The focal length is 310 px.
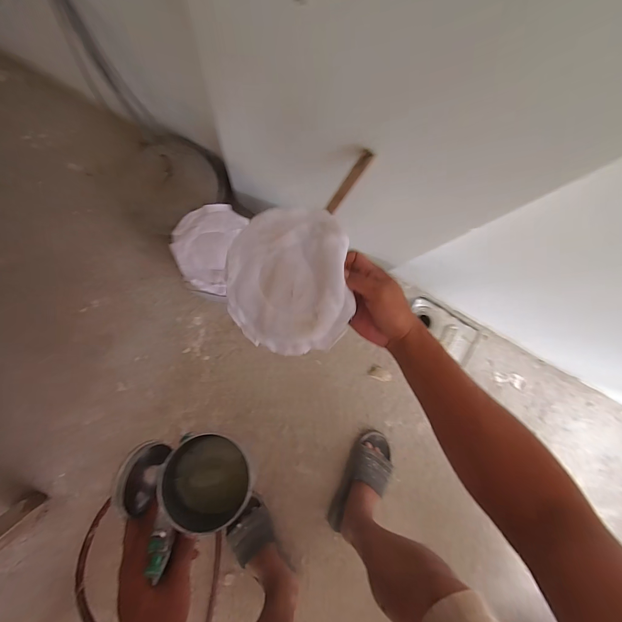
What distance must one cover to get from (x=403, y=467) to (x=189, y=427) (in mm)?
616

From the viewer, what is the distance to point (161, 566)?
12.22 inches

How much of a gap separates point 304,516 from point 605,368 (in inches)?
42.65

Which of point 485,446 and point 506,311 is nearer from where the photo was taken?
point 485,446

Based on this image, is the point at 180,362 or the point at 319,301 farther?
the point at 180,362

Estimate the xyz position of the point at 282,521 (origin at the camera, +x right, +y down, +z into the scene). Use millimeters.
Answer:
(-79, 588, 880)

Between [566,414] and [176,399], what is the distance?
3.840ft

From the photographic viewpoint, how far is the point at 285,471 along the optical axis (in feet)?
2.901

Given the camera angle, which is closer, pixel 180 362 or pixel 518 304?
pixel 180 362

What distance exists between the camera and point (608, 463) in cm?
98.8

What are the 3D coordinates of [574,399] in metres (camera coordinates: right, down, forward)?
(0.827, 0.277, 0.986)

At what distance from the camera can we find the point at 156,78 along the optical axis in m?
0.592

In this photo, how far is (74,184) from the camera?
80.8 centimetres

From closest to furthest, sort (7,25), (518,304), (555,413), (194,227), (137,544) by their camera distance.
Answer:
(137,544), (194,227), (7,25), (555,413), (518,304)

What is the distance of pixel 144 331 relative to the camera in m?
0.874

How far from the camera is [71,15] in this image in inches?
18.66

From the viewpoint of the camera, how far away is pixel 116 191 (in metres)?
0.828

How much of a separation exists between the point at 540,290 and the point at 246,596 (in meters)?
1.332

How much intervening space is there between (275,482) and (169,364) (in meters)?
0.441

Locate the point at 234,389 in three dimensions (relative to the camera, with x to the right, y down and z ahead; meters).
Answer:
(-0.211, 0.215, 0.867)

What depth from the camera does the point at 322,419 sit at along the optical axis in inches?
34.74

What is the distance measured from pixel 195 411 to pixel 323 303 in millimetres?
623

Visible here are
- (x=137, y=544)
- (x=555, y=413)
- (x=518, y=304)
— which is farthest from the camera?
(x=518, y=304)
